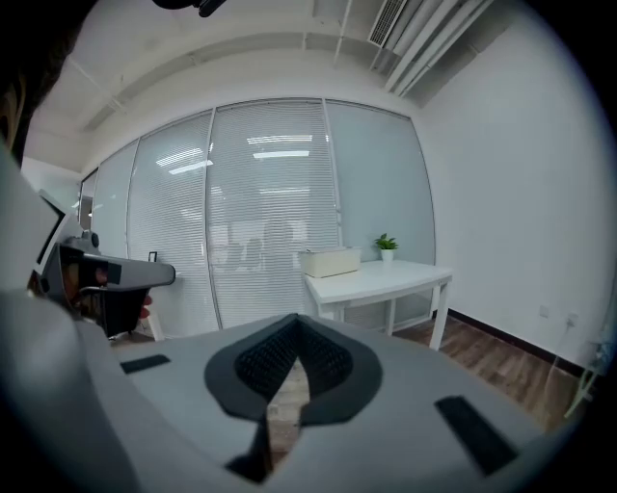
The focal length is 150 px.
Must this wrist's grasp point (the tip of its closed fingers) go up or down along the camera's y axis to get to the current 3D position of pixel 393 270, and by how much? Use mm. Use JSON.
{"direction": "down", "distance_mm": 90}

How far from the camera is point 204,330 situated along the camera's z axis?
106.8 centimetres

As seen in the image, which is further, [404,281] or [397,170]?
[397,170]

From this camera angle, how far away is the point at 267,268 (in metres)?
1.107

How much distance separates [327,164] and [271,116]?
696 millimetres

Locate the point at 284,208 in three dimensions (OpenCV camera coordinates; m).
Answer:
(-0.151, -0.288, 1.099)

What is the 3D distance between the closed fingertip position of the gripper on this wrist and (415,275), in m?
0.739

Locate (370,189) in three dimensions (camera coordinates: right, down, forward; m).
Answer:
(0.573, -0.489, 1.151)

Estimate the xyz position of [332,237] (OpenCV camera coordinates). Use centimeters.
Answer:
(21.9, -6.6, 113.6)

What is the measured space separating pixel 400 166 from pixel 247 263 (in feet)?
5.440

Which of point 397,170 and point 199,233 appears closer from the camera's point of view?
point 199,233

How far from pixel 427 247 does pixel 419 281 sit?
0.993 meters

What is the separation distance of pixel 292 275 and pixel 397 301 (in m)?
1.025

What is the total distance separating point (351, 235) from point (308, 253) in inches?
20.56

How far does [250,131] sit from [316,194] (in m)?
0.835

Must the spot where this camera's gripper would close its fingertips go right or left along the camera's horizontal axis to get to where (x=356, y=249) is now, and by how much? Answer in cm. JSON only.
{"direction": "right", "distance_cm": 31.6}

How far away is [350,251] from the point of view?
0.822 metres

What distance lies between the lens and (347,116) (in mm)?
1116

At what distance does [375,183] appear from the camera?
1.153 m

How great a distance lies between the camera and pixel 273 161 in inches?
42.29

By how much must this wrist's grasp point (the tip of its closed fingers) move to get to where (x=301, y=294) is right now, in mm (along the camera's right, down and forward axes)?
(-18, 337, 1028)

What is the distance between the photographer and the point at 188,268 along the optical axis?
1045mm

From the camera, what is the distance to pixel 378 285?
0.554 metres

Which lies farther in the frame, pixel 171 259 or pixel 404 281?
pixel 171 259

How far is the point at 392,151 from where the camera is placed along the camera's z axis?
45.49 inches
